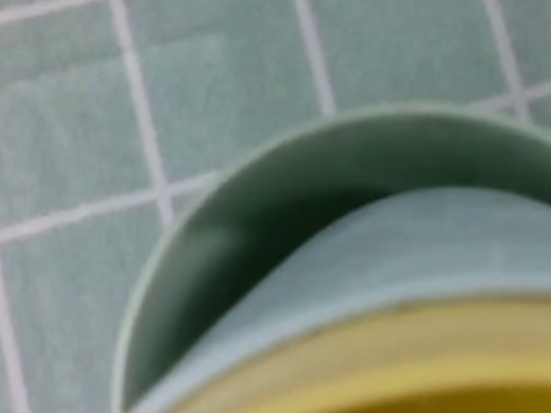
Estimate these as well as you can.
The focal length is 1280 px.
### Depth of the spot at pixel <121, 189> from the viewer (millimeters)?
288 millimeters.

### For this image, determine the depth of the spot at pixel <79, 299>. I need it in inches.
11.2 inches.

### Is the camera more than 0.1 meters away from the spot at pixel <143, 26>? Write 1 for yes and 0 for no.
1

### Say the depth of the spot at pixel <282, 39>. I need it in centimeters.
28.9 centimeters.

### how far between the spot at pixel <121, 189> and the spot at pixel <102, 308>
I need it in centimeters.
2.7 centimeters.

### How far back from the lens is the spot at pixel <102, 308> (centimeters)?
28.3 centimeters.

